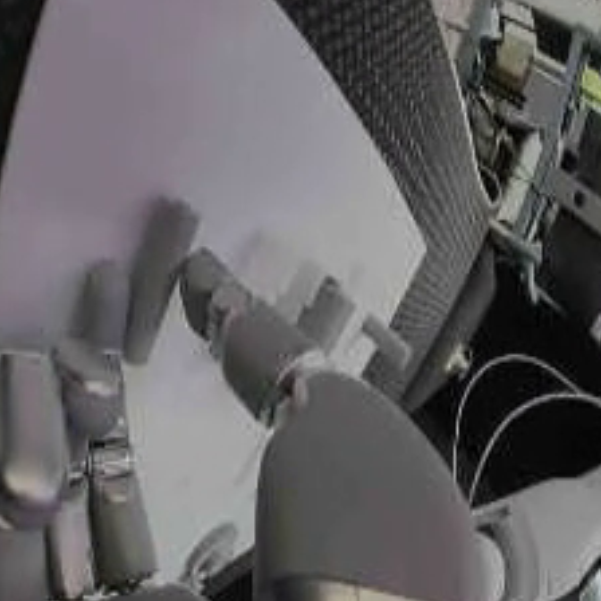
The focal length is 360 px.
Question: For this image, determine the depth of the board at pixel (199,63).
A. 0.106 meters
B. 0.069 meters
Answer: A.

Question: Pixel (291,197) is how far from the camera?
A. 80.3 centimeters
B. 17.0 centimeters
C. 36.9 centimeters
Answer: B.

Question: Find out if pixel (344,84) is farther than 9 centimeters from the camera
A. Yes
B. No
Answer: A.

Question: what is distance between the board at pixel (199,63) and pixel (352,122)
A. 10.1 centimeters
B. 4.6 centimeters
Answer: A.

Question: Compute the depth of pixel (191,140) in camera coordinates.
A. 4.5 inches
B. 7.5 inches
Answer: A.

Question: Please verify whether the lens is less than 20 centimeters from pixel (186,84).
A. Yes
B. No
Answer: A.

